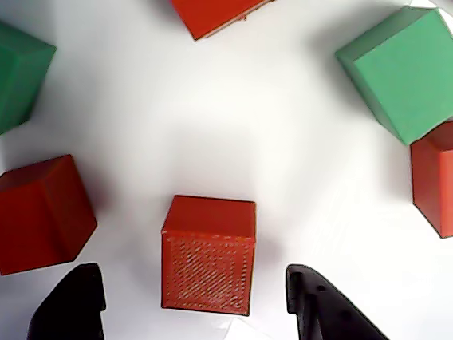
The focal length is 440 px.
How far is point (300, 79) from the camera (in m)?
0.103
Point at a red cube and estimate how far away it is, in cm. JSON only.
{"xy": [209, 233], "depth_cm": 9.7}
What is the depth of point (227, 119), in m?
0.107
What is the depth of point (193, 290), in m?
0.101
